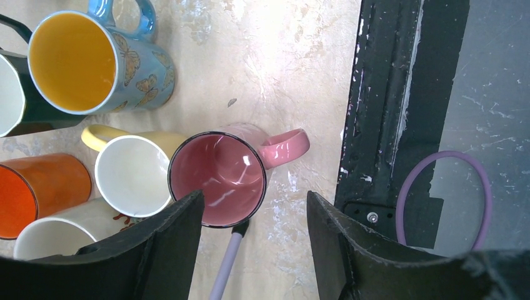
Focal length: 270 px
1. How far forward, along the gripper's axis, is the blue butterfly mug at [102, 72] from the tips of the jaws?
19.3cm
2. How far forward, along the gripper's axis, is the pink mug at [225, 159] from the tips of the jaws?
13.8cm
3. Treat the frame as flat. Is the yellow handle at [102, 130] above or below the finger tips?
above
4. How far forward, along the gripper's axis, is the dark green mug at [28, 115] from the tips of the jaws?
11.0cm
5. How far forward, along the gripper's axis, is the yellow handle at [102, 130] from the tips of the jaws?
11.9cm
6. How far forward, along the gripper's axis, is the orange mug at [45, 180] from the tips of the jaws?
9.9cm
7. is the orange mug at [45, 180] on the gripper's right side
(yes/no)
no
